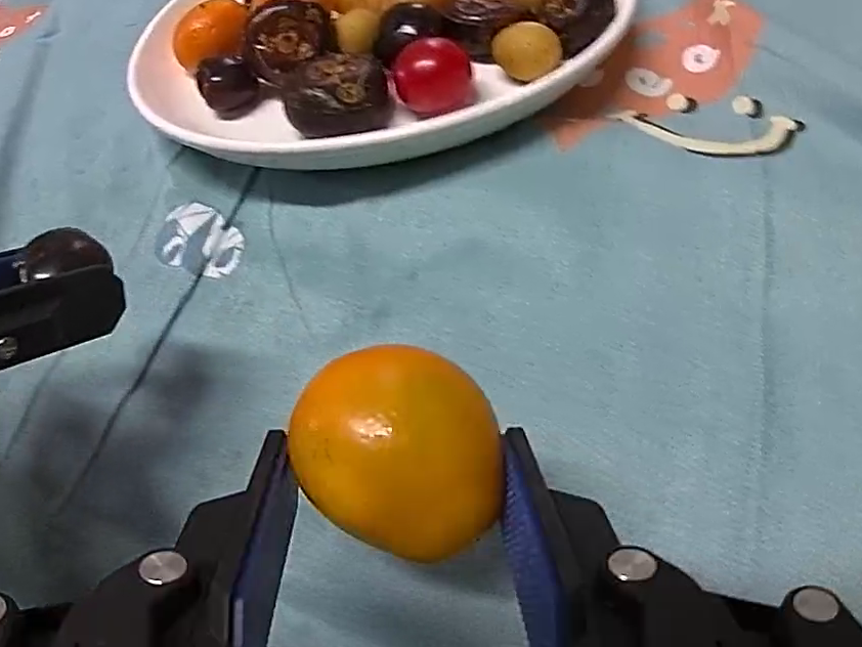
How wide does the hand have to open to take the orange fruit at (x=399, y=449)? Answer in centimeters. About 4.2 cm across.
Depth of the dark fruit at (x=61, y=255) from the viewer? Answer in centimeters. Maybe 15.6 cm.
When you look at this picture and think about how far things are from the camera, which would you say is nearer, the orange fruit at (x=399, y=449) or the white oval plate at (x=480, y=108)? The nearer one is the orange fruit.
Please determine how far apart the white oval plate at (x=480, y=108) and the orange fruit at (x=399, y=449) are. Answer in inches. My estimate is 5.5 in.
